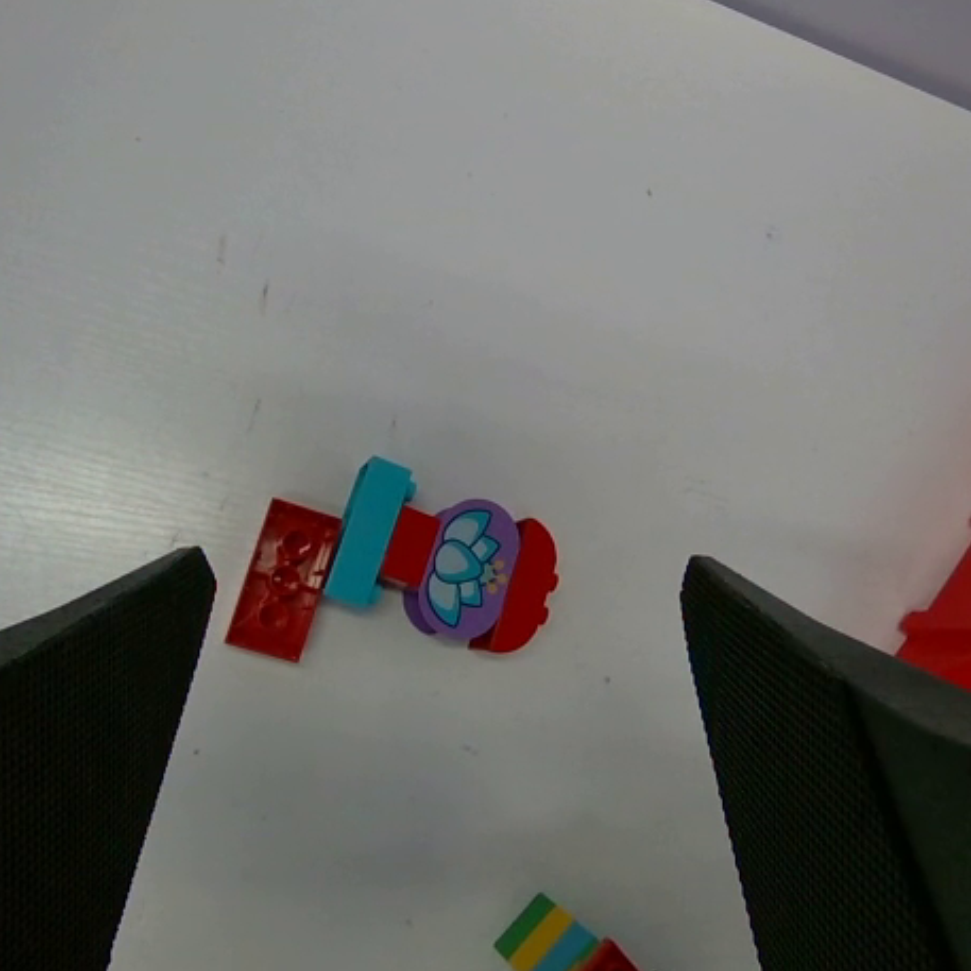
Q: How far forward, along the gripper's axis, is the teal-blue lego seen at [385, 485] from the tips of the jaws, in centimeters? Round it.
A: Roughly 14 centimetres.
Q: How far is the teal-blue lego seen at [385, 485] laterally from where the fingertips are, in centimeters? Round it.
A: Left: 3 centimetres.
